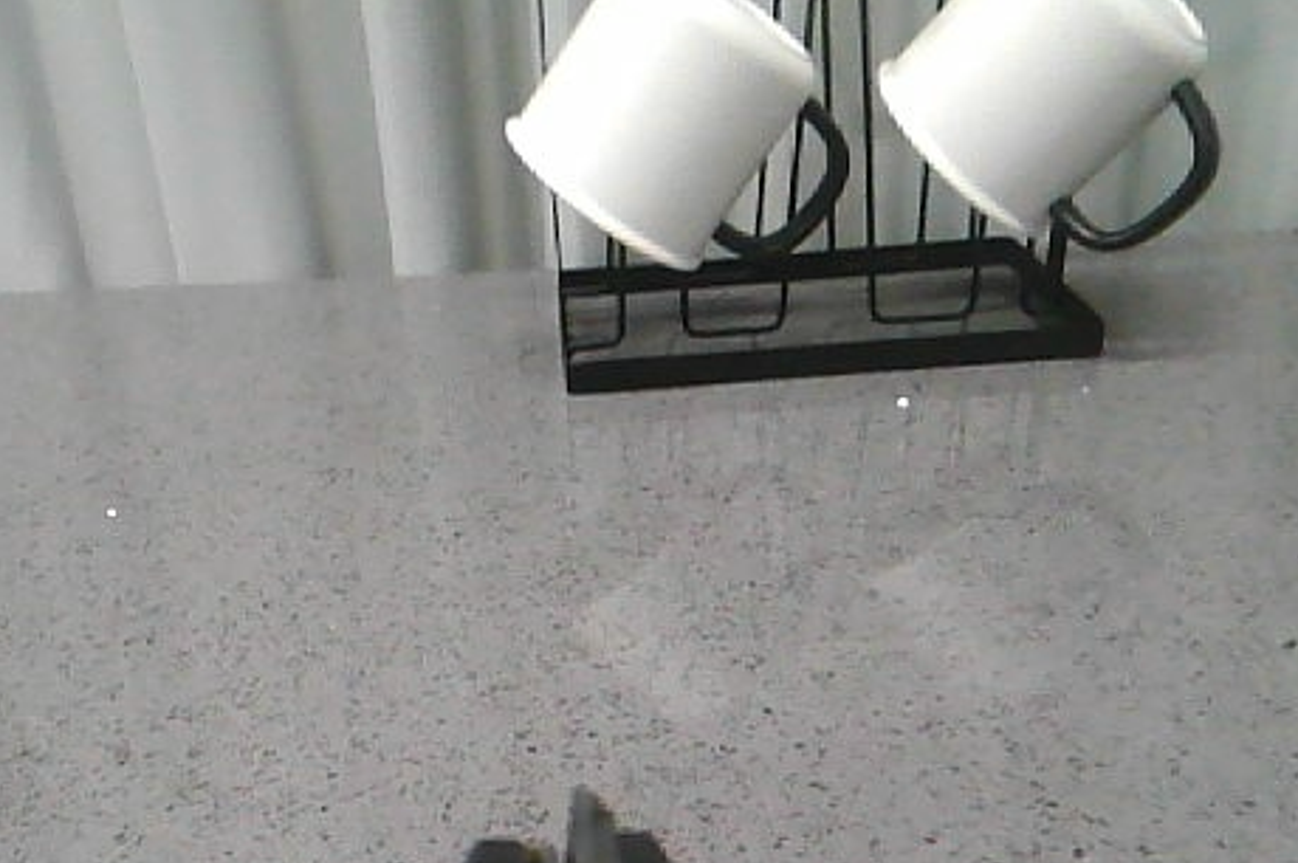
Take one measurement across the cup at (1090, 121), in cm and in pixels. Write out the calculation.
Real size ≈ 11.2 cm
Edges: (895, 121), (1211, 121)
Size in pixels = 1211 - 895 = 316 px
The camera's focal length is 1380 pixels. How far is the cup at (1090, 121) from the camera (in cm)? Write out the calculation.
Depth = focal length × real size / size in pixels = 1380 × 11.2 / 316 = 48.9 cm
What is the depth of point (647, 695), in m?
0.389
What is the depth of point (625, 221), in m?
0.522
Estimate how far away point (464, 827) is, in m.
0.345
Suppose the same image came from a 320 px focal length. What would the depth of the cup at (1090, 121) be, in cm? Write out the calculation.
Depth = focal length × real size / size in pixels = 320 × 11.2 / 316 = 11.3 cm
